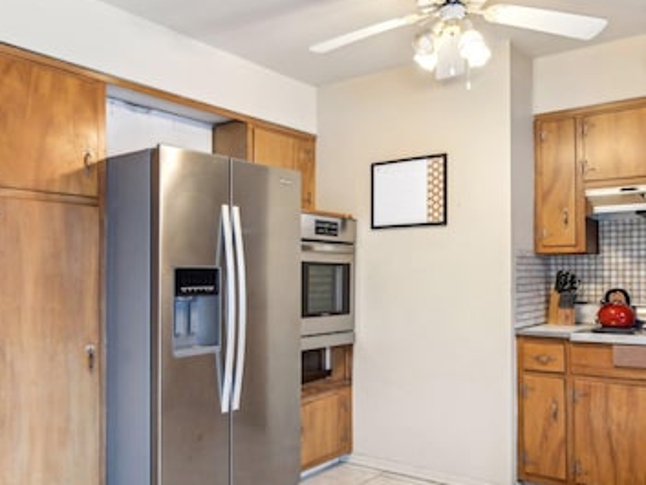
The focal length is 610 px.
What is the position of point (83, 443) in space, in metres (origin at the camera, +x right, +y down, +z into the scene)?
(-1.10, 0.92, 2.76)

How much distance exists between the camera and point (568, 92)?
3.57 m

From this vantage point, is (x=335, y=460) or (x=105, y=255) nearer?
(x=105, y=255)

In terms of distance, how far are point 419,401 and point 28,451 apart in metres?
2.12

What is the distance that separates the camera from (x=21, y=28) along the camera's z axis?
8.72 ft

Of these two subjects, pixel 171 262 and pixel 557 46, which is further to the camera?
pixel 557 46

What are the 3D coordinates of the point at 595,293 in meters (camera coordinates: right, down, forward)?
(1.66, 0.32, 3.72)

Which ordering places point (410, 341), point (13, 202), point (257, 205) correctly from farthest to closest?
point (410, 341) → point (257, 205) → point (13, 202)

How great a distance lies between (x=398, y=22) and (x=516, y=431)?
2.23m

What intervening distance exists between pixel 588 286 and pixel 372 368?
4.66ft

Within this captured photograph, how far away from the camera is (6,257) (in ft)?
8.36

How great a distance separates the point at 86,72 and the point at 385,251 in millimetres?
1958

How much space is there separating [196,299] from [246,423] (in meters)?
0.68

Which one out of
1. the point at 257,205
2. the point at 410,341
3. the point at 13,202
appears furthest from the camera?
the point at 410,341

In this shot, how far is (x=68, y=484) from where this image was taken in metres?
2.70

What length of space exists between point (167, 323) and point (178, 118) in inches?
58.2

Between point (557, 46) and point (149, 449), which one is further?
point (557, 46)

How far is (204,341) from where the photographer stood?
9.45 ft

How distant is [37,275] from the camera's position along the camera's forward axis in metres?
2.64

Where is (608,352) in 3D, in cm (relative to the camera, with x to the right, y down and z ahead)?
(146, 57, 312)

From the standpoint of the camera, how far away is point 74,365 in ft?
9.01

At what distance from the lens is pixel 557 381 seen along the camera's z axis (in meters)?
3.27

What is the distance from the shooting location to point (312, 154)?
4211mm
